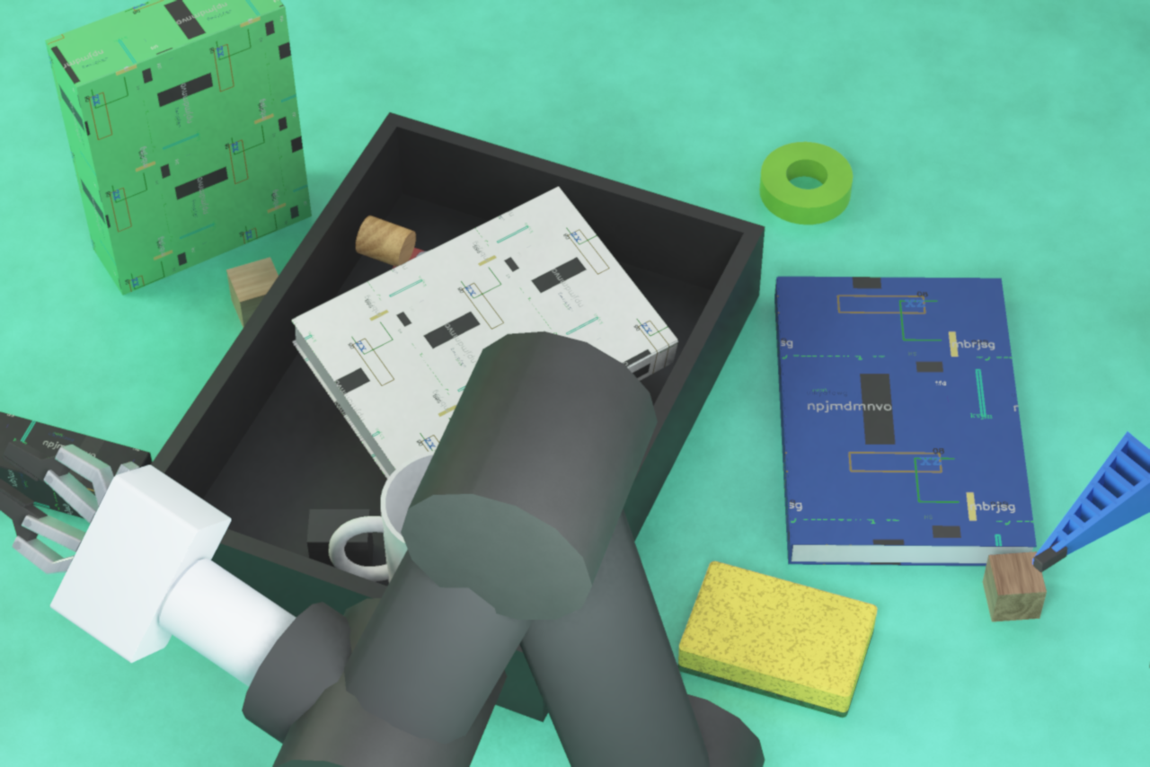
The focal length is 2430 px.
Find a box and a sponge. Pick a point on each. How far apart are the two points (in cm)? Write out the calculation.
Box: at (181, 131), depth ≈ 172.0 cm
Sponge: at (777, 639), depth ≈ 157.7 cm
Offset across the image ≈ 53.5 cm
Depth offset = 172.0 − 157.7 = 14.3 cm
Distance = √(offset across the image² + depth offset²) = √(53.5² + 14.3²) = 55.4 cm
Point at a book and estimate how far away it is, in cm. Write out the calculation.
Location: (899, 422)
Opposite edges: (780, 426), (1019, 414)
Size in pixels = √((1019 − 780)² + (426 − 414)²) = 239 px
Physical size ≈ 16.8 cm
Depth = focal length × physical size ÷ size in pixels = 2430 × 16.8 ÷ 239 = 170.8 cm
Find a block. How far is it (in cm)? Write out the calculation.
Location: (1013, 587)
Opposite edges: (1012, 554), (1017, 620)
Size in pixels = √((1017 − 1012)² + (620 − 554)²) = 66 px
Physical size ≈ 4.4 cm
Depth = focal length × physical size ÷ size in pixels = 2430 × 4.4 ÷ 66 = 162.0 cm
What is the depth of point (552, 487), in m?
1.146
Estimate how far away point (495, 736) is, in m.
1.564
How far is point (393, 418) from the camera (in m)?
1.648
